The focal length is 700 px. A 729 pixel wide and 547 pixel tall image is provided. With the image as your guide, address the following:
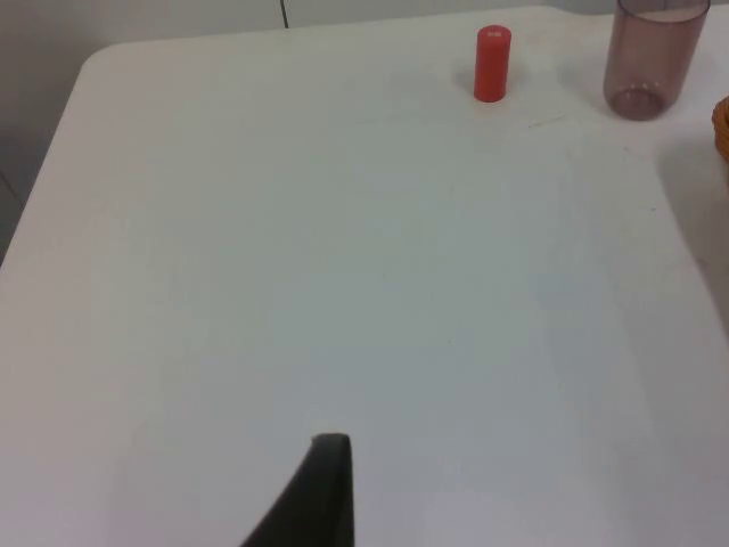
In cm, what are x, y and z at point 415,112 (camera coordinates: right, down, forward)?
(4.2, -15.9, 64.0)

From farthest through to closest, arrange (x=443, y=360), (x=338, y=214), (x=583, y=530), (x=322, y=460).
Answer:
(x=338, y=214)
(x=443, y=360)
(x=583, y=530)
(x=322, y=460)

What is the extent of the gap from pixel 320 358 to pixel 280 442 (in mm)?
65

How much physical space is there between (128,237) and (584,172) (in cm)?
37.0

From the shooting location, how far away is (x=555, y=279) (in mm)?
499

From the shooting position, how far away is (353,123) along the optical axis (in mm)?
635

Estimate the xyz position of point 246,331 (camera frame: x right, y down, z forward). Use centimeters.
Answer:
(-8.6, 3.2, 48.9)

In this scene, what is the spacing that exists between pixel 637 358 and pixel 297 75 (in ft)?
1.39

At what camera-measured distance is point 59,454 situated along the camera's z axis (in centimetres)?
43.7

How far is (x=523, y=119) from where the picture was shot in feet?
2.04

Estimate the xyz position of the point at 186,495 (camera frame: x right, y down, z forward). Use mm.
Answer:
(-107, 123, 413)

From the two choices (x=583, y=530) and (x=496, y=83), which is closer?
(x=583, y=530)

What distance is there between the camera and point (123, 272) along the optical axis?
0.53 meters

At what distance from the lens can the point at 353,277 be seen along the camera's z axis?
51.4 centimetres

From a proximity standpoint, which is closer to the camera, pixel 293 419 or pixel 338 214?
pixel 293 419

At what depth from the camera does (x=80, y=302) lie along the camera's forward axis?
20.36 inches

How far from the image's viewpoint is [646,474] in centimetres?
40.2

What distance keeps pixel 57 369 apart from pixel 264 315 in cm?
14.3

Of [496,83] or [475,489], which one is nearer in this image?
[475,489]

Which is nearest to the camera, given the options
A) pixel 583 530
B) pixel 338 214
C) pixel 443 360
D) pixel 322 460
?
pixel 322 460

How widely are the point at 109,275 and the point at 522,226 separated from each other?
316mm

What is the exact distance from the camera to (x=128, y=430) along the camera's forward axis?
0.44 m

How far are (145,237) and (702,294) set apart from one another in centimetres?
41.5
